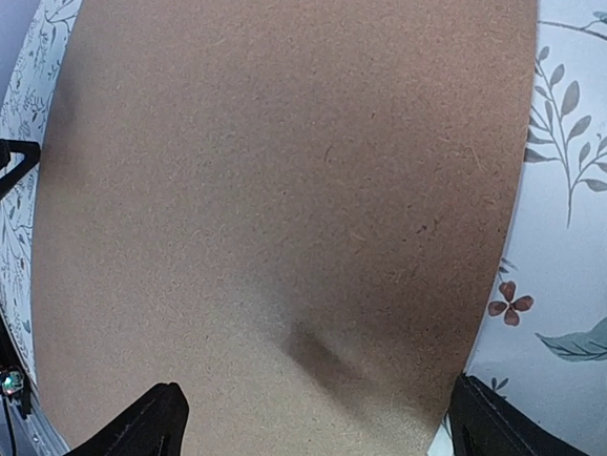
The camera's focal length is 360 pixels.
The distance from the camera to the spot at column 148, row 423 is 7 centimetres.
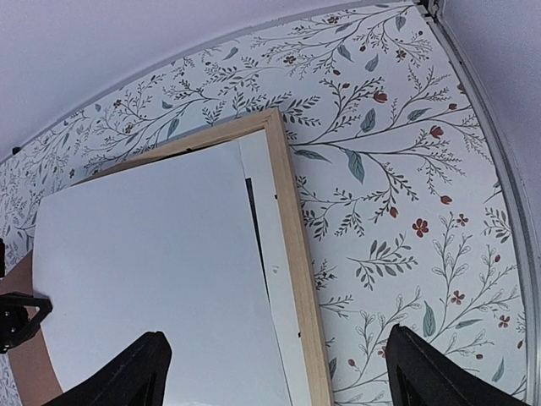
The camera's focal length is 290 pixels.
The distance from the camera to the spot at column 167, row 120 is 38 centimetres.
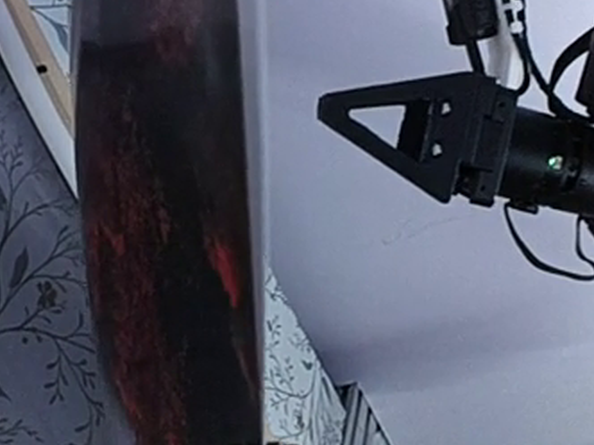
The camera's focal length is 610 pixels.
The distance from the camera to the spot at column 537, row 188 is 34 centimetres.
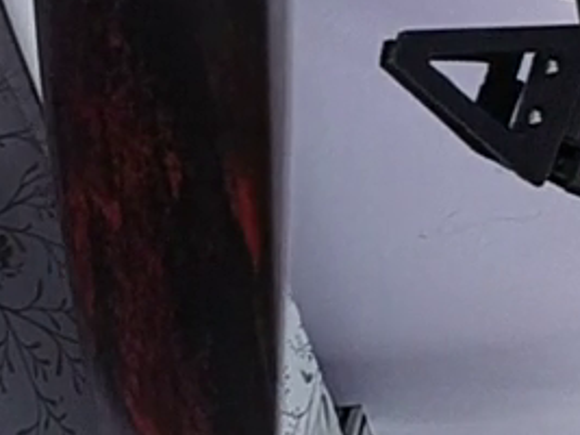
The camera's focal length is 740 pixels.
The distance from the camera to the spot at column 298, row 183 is 64 centimetres.
